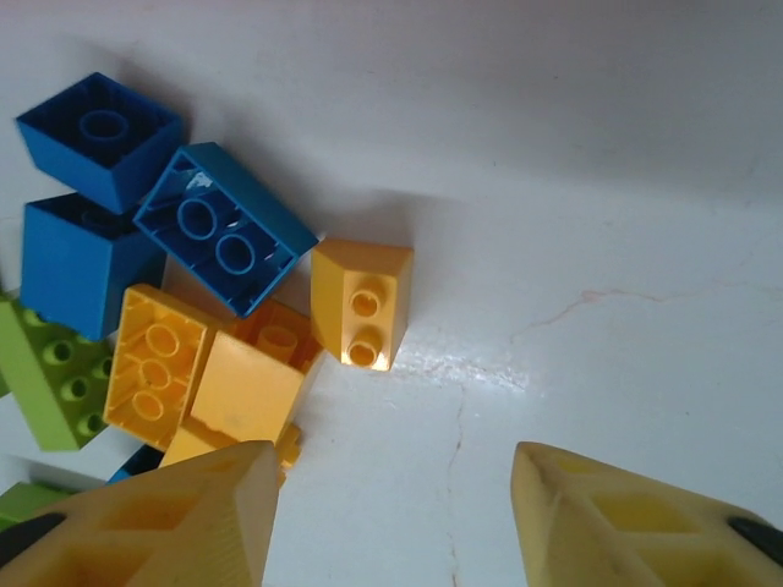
in this photo, which way does the yellow-orange lego located at 360,290 have to slide to end up at the blue brick located at 86,251: right or left?
left
The blue lego located at 99,137 stays where it is. Does the yellow-orange lego located at 360,290 need to be moved left or right to reach it?
left
is the blue brick located at 86,251 down or up from the blue lego located at 99,137 in the frame
down
To reach the blue lego located at 99,137, which vertical direction in the picture must the yellow-orange lego located at 360,290 travel?
up
